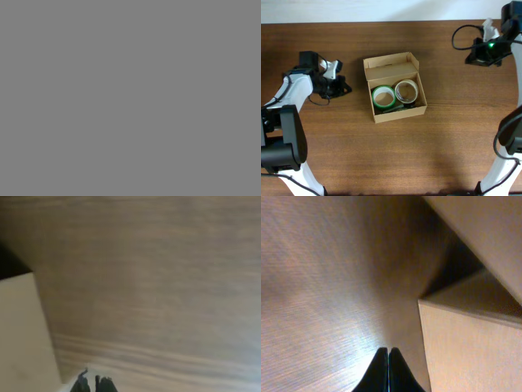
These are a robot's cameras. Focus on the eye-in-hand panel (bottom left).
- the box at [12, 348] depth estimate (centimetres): 26.4
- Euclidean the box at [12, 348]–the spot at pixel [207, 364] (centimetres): 17.8
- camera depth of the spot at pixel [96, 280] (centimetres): 28.6
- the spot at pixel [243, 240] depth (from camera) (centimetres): 24.0
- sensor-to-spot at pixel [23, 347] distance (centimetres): 27.7
